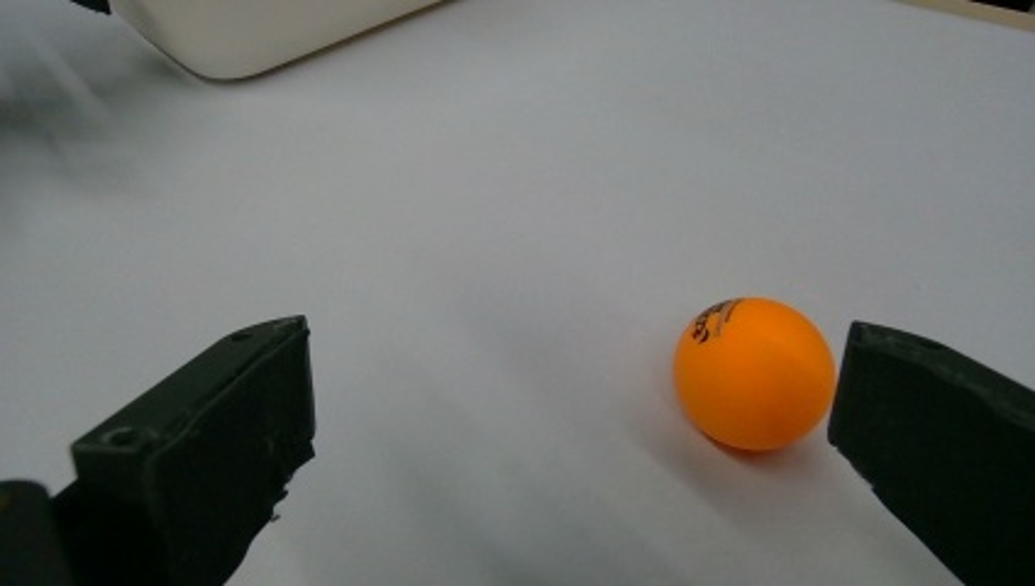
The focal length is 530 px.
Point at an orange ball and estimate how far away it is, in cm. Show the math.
Location: (753, 369)
Endpoints: (754, 299), (754, 450)
Apparent size = 450 − 299 = 151 px
Real size ≈ 3.8 cm
Depth = focal length × real size ÷ apparent size = 530 × 3.8 ÷ 151 = 13.3 cm
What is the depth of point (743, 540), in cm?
13.2
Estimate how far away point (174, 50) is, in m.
0.284
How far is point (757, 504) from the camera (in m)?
0.138
